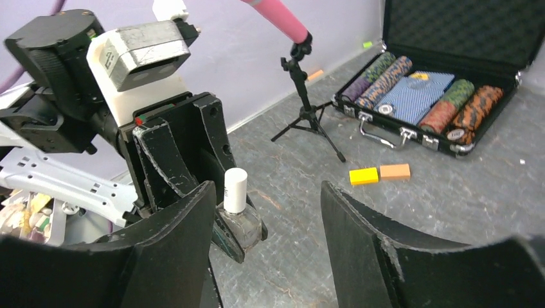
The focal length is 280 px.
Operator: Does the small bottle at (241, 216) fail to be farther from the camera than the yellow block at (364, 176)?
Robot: Yes
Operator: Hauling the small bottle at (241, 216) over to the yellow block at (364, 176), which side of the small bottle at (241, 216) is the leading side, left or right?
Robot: Right
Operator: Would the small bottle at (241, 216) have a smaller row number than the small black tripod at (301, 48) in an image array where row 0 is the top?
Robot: No
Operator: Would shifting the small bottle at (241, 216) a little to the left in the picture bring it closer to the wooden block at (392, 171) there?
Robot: No
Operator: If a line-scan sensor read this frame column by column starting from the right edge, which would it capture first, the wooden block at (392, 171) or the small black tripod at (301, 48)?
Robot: The wooden block
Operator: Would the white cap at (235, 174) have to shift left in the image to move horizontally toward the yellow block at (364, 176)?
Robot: No
